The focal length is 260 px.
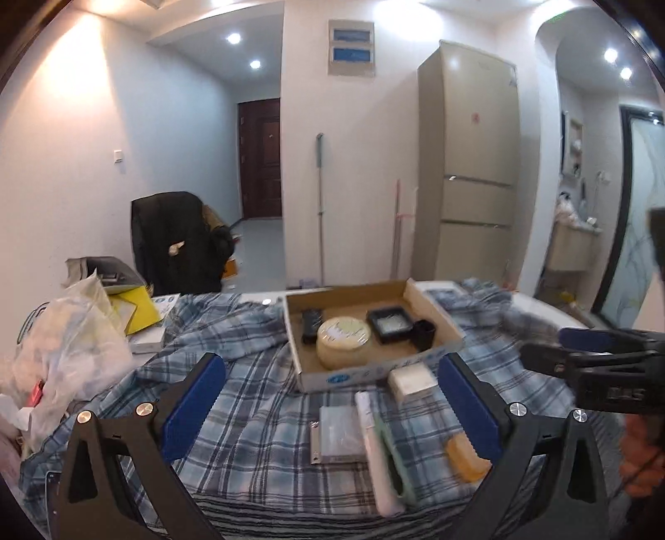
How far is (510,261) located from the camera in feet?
5.140

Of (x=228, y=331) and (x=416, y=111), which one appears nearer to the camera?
(x=228, y=331)

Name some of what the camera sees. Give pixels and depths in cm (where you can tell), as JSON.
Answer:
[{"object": "white tube", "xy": [376, 449], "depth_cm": 19.2}, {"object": "dark flat box", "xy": [312, 326]}, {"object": "clear packet", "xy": [339, 430]}]

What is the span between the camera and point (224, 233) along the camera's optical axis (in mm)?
1384

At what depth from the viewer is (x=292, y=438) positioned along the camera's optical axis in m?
0.234

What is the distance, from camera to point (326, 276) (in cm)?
192.1

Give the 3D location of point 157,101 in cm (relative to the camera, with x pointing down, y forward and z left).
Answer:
(-165.8, 149.2, 161.2)

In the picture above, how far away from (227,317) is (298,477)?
0.916ft

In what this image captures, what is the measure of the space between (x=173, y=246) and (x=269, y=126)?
10.973 ft

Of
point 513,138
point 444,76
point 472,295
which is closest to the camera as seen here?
point 472,295

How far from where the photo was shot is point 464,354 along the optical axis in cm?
34.7

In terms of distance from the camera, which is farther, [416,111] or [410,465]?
[416,111]

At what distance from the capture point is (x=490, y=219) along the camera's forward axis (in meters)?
1.247

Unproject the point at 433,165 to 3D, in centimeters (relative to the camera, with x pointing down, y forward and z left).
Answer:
(-67.0, 129.8, -58.8)

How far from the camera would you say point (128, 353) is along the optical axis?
249 mm

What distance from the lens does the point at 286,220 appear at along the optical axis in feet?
5.685

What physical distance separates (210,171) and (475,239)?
318.0 centimetres

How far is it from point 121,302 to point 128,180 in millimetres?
1752
